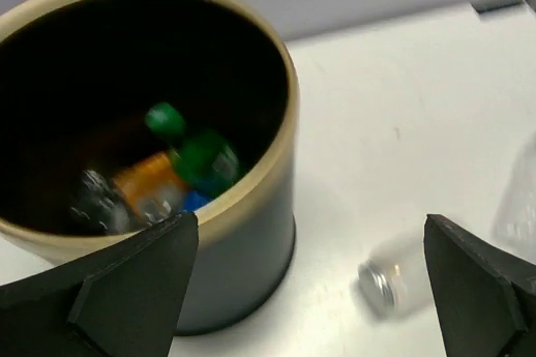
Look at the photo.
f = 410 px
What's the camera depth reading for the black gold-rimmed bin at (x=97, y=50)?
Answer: 33.0 cm
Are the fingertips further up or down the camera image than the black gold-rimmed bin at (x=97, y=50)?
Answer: down
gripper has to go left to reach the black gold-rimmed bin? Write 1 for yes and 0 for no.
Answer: 1
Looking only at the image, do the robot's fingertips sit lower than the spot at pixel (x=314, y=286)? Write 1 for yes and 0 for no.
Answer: 0
